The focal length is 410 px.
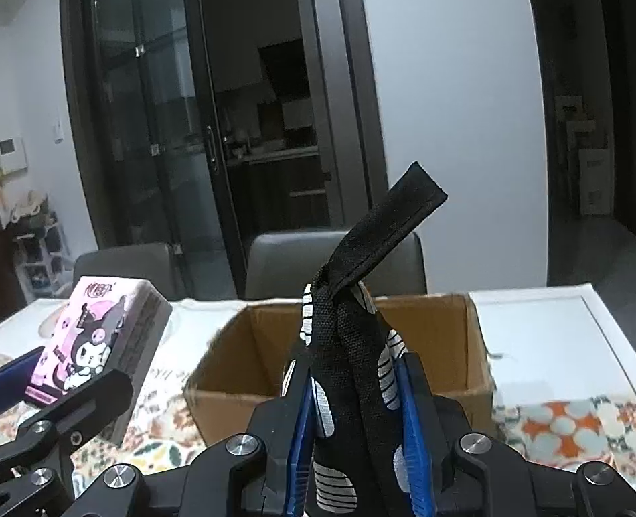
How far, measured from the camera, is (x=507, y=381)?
450 mm

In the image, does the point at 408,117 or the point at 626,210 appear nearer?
the point at 408,117

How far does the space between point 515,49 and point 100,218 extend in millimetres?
2083

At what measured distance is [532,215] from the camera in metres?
1.351

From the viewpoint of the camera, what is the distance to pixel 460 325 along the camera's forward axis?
37.5 cm

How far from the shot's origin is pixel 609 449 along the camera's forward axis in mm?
302

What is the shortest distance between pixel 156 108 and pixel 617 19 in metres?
3.233

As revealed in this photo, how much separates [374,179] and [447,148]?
290 mm

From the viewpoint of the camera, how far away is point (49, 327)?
27.49 inches

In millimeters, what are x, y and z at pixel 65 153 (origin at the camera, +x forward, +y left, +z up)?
(1879, 1371, 558)

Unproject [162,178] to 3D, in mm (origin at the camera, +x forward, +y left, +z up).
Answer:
(1874, 757, 382)

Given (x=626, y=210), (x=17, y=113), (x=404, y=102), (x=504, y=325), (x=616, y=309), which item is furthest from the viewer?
(x=626, y=210)

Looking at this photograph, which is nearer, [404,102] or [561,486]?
[561,486]

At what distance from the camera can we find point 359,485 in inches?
3.81

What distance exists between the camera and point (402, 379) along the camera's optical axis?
0.339 feet

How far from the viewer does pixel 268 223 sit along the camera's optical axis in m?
3.791

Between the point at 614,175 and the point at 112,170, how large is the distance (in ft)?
12.043

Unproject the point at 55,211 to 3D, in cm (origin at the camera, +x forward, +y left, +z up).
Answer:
(204.8, 153.5, 26.5)

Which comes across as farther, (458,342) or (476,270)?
(476,270)

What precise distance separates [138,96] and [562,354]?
1996mm

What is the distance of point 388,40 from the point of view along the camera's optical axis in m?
1.280

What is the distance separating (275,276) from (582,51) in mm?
3565

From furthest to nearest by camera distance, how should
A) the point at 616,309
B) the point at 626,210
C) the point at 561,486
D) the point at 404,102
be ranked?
1. the point at 626,210
2. the point at 616,309
3. the point at 404,102
4. the point at 561,486
